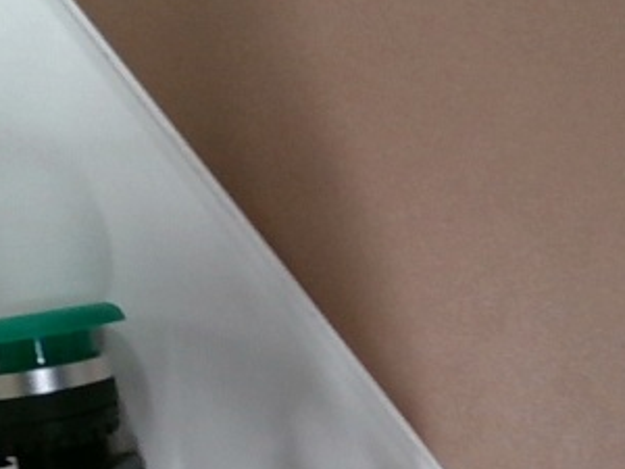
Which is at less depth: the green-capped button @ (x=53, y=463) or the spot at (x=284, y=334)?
the green-capped button @ (x=53, y=463)
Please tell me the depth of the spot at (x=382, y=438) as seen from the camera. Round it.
20 centimeters
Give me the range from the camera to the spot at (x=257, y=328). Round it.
20 centimeters
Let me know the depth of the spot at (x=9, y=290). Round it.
20 centimeters
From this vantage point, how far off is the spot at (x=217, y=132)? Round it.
28 centimeters
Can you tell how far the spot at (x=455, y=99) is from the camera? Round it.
28 centimeters
